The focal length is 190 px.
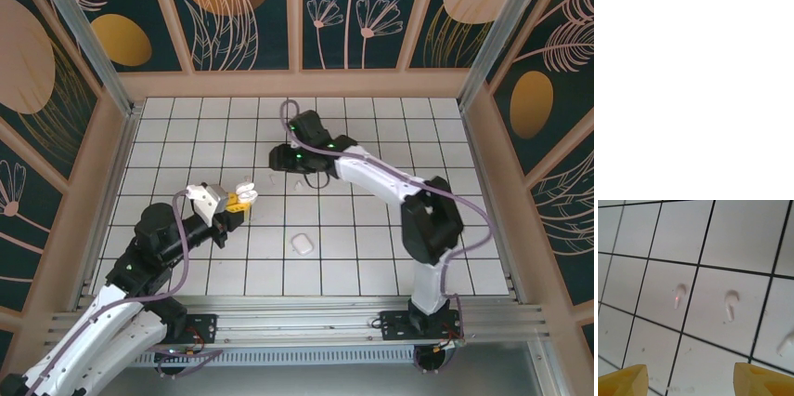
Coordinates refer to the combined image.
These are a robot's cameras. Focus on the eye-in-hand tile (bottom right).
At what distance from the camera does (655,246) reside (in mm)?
311

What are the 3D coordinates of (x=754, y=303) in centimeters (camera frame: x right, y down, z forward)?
(7.0, 0.7, 22.5)

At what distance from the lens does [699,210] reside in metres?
0.279

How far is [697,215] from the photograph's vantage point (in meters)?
0.279

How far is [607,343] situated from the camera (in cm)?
33.8

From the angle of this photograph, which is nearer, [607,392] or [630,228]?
[607,392]

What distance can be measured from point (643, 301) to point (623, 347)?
90 mm

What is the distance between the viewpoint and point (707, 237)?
0.267m

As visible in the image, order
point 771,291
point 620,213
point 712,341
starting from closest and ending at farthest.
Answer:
point 771,291
point 712,341
point 620,213

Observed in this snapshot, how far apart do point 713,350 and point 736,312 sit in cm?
5.8

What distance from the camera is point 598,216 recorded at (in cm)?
40.2

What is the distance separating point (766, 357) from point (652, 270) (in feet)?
0.703

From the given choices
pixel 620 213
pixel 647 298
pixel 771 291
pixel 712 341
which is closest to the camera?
pixel 771 291

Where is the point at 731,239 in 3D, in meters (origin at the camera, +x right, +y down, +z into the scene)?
(0.047, -0.078, 0.249)

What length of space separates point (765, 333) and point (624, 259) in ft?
0.900

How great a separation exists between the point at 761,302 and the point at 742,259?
6.0 cm

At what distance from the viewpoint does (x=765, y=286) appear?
8.73 inches

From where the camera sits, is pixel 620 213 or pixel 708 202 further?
pixel 620 213

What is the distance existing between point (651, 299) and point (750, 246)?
6.68 inches

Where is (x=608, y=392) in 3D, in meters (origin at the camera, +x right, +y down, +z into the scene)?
(-0.034, 0.037, 0.069)

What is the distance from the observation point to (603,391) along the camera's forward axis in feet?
0.218

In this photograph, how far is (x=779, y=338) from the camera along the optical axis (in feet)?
0.680
